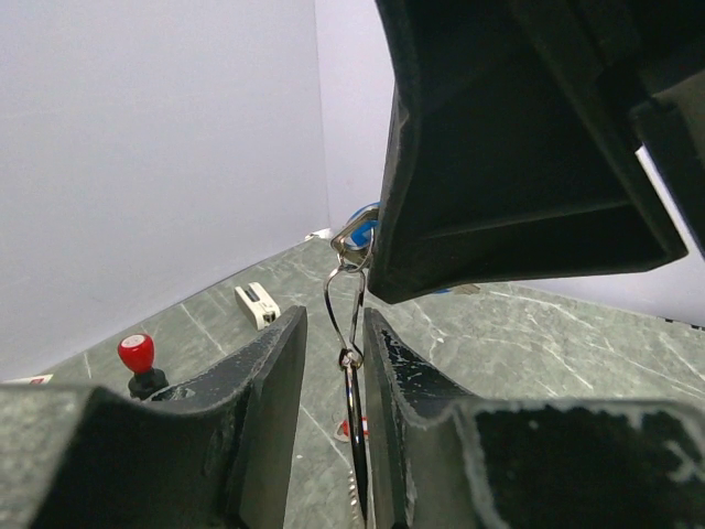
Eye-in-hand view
Prompt: Does the spot at pixel 415,378 appear closer to the camera than the spot at pixel 693,257 in this picture?
Response: yes

Prompt: Tell me the distance from the viewpoint to the spot at pixel 418,334.
Response: roughly 57.6 centimeters

Prompt: Depth-wise, how much farther is the spot at pixel 321,365 than the spot at pixel 392,342?
Response: roughly 41.9 centimeters

Prompt: How far back from the lens is the spot at pixel 62,312?
Response: roughly 57.7 centimeters

Prompt: Taking depth into account, what's the distance between the spot at pixel 392,342 and the spot at pixel 289,301?
Response: roughly 57.5 centimeters

Prompt: The spot at pixel 62,312 from the spot at pixel 415,378, distance?
Response: roughly 63.6 centimeters

